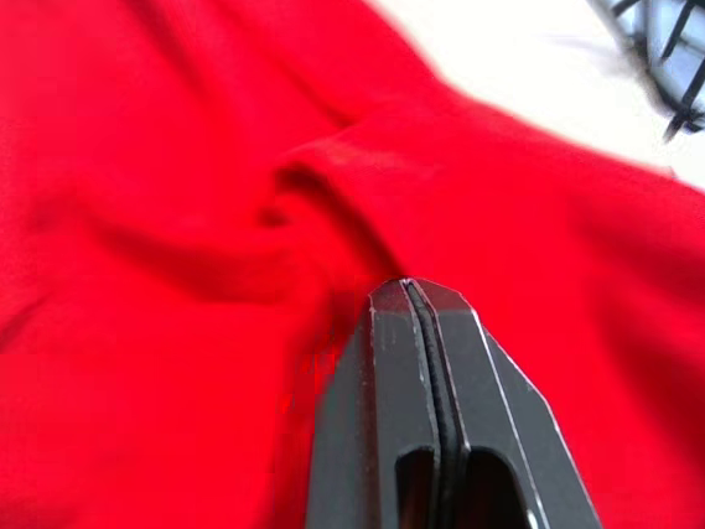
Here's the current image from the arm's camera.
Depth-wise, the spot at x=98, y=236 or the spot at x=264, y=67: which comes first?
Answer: spot at x=98, y=236
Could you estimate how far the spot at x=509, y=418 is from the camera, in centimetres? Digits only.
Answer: 6.1
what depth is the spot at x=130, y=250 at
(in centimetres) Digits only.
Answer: 10.6
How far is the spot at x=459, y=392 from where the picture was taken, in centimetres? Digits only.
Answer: 6.2
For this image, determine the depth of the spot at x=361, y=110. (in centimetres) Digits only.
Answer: 14.6
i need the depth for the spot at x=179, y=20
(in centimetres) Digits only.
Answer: 15.3
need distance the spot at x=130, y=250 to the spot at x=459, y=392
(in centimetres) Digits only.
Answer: 7.8
